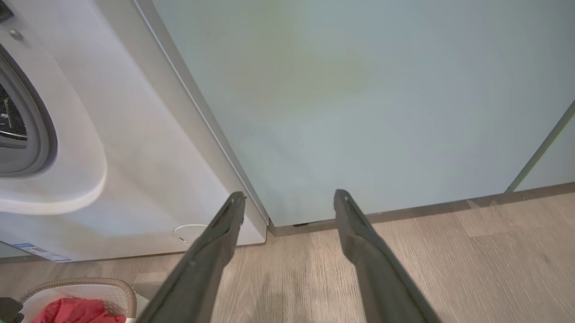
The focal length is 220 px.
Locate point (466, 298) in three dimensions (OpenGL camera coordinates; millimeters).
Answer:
(298, -227, -352)

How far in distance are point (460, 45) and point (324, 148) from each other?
16.0 centimetres

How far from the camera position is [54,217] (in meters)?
0.38

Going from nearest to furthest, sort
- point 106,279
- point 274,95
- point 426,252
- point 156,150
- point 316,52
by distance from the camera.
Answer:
point 316,52 → point 274,95 → point 156,150 → point 106,279 → point 426,252

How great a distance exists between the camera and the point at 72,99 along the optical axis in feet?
0.72

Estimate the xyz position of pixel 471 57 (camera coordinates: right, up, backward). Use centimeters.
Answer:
(16.8, 9.6, -19.5)

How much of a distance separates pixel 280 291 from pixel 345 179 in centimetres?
26.4

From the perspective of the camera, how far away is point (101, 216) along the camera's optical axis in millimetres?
372

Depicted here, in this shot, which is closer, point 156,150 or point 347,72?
point 347,72

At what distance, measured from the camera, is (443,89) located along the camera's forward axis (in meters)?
0.22

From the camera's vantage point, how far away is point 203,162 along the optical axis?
0.28m

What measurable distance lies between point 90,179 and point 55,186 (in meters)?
0.08

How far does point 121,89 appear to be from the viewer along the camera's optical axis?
0.649 ft

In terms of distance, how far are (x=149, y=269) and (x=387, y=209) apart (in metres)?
0.54

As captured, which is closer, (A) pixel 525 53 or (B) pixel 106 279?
(A) pixel 525 53

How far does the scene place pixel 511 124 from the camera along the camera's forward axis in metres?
0.26

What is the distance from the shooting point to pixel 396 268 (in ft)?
0.22

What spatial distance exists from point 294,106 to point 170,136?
14.0 centimetres

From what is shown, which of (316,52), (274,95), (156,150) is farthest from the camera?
(156,150)

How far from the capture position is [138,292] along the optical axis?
1.582ft

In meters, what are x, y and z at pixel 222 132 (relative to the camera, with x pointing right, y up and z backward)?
(-0.073, 0.033, -0.251)

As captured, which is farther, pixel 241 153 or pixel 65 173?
pixel 65 173

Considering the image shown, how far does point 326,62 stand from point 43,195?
49.7 centimetres
